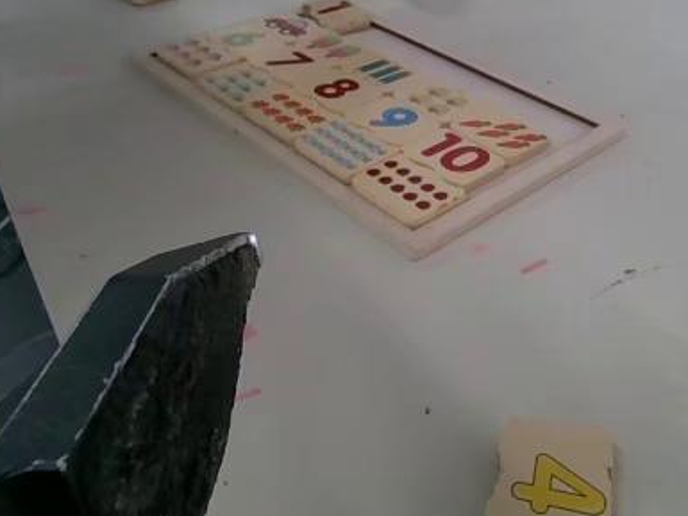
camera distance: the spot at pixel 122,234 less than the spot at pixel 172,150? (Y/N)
Y
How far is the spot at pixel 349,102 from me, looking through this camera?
30.3 centimetres
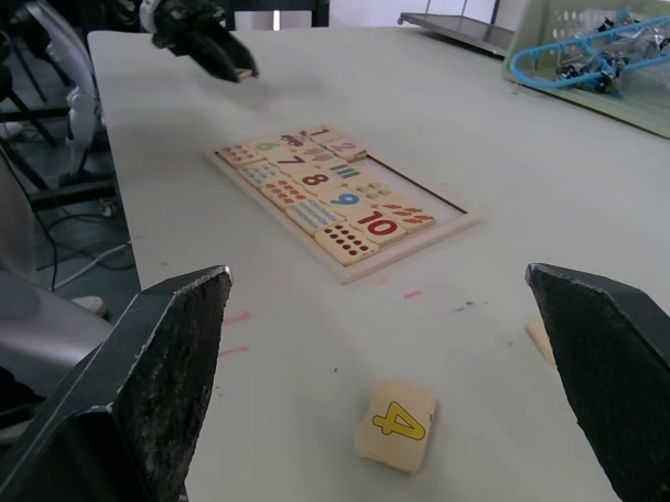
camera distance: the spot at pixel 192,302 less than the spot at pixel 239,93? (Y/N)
Y
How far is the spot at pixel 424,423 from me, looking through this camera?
17.1 centimetres
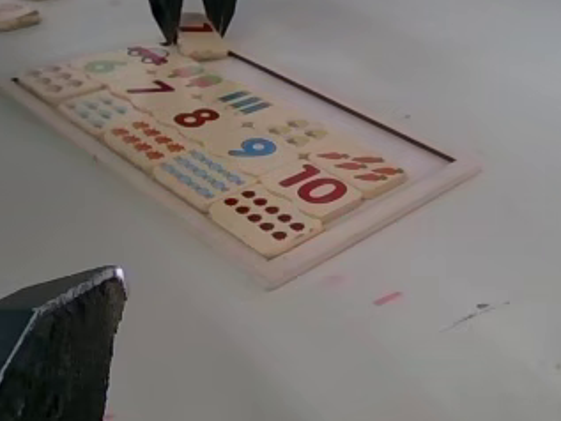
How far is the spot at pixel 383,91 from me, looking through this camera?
36.3 centimetres
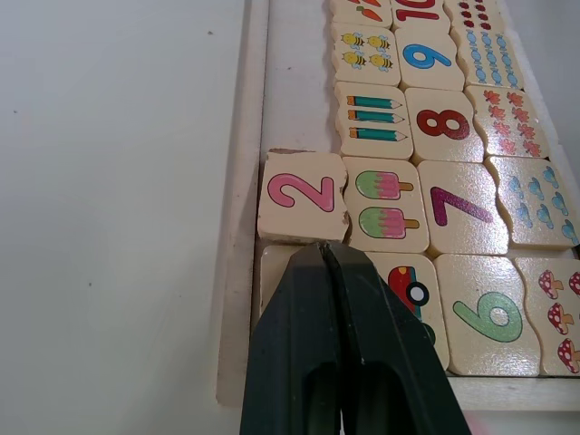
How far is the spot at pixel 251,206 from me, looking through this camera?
11.5 centimetres
